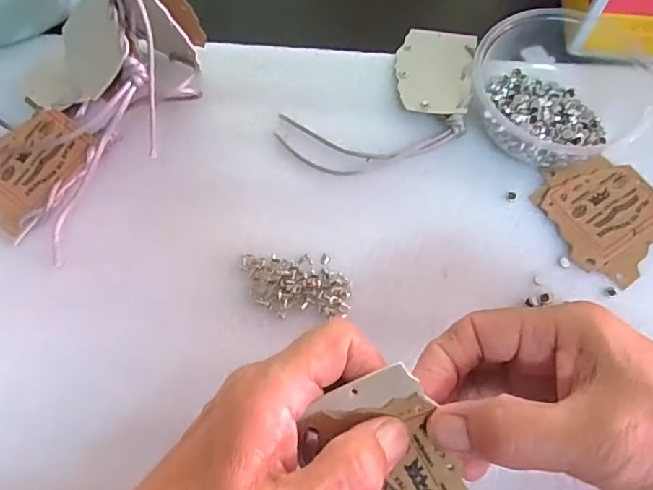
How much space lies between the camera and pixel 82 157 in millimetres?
350

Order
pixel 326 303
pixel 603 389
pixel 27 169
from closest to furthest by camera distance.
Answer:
1. pixel 603 389
2. pixel 326 303
3. pixel 27 169

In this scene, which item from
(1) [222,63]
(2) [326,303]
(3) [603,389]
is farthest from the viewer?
(1) [222,63]

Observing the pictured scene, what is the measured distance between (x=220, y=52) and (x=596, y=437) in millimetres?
344

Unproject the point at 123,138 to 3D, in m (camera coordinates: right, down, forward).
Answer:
(-0.135, -0.071, 0.355)

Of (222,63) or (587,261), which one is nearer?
(587,261)

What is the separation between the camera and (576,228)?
1.097 ft

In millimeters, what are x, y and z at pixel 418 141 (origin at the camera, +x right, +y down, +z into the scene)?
(63, -71, 364)

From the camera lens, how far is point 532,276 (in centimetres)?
32.5

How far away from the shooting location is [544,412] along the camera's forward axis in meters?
0.184

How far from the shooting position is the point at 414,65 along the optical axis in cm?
38.8

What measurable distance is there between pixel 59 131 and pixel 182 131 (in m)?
0.080

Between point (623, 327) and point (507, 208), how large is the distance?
0.156 meters

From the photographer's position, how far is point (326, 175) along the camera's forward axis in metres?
0.356

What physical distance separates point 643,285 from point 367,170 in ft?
0.606

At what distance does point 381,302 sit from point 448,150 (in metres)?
0.119

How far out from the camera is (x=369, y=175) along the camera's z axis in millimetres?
356

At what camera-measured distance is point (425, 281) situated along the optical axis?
0.323 m

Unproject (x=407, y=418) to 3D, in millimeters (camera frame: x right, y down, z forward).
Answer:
(32, 68, 209)

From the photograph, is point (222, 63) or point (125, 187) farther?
point (222, 63)

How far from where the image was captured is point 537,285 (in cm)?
32.2

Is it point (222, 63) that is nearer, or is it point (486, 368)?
point (486, 368)

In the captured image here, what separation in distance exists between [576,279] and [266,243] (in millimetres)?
191
